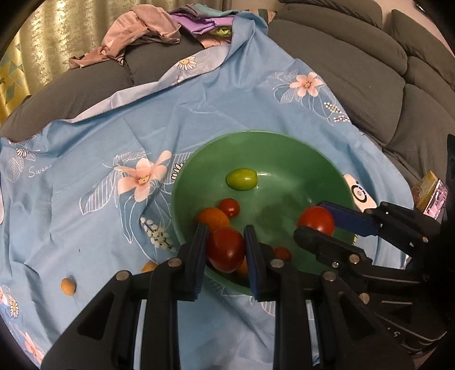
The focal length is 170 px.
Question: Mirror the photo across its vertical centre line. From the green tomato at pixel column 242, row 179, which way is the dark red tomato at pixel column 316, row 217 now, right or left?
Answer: Left

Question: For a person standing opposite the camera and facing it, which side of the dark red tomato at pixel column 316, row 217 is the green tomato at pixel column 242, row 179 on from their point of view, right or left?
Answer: Right

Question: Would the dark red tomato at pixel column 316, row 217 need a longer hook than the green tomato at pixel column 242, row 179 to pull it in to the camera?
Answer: No

